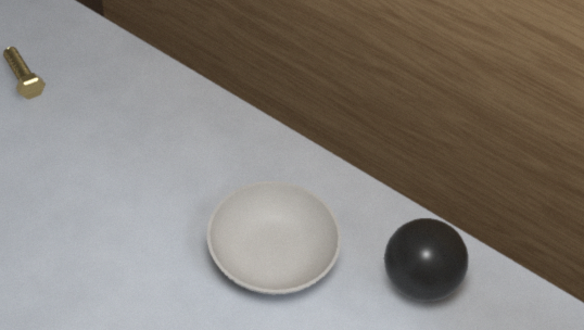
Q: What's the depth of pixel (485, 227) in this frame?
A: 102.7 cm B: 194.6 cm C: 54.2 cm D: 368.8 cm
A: A
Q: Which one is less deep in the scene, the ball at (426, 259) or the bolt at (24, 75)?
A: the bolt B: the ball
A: B
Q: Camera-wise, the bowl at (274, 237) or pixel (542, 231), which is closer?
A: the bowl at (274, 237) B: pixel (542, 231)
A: A
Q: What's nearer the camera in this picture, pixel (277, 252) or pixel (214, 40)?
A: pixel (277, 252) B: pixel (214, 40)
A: A
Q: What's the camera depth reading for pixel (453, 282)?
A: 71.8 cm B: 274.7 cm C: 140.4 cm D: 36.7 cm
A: A
